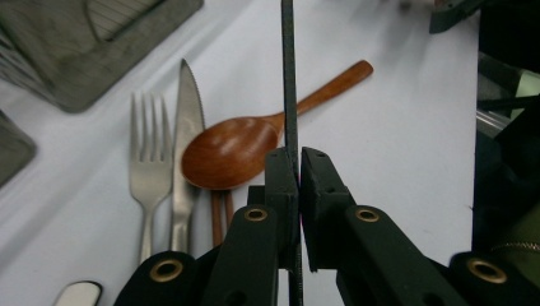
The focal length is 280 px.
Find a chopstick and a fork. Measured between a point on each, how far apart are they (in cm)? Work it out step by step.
Chopstick: at (219, 194), depth ~ 16.3 cm
Fork: at (150, 158), depth ~ 16.6 cm
Offset in the image plane ~ 4.7 cm
Depth offset = 16.6 - 16.3 = 0.3 cm
Straight-line distance = sqrt(offset in the image plane**2 + depth offset**2) = sqrt(4.7**2 + 0.3**2) = 4.7 cm
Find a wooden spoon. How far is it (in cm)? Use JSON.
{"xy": [226, 152], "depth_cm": 16.0}
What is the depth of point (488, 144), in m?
0.323
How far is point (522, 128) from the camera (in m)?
0.351
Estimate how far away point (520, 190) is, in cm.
26.4
